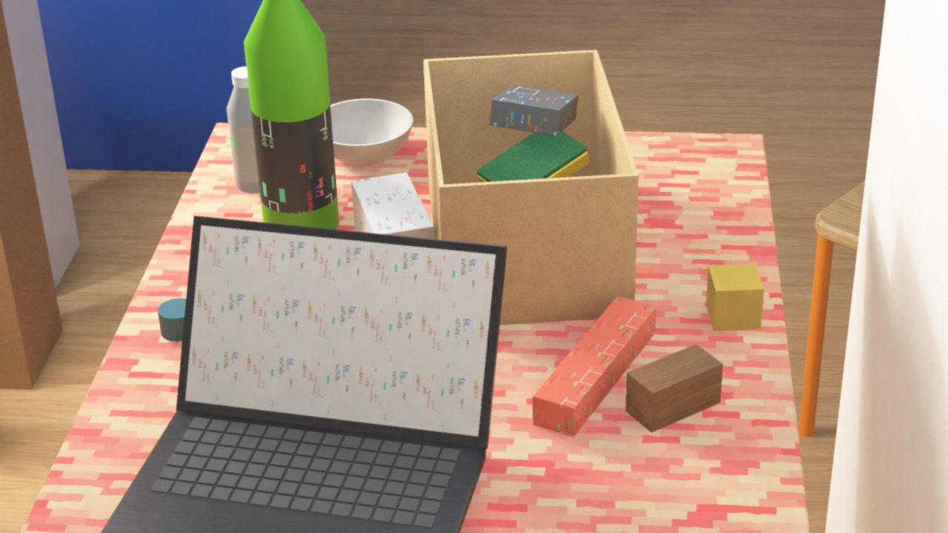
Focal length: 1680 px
What's the z-distance of the cube at <735, 297> from the camera (feet)?
6 ft
What's the z-distance of the cap at <172, 319> from the camera (feet)?
6 ft
What's the z-distance of the block at <673, 388> from the camera (feet)?
5 ft
What's the z-distance of the box at <594, 366> from the camera (feet)?
5 ft
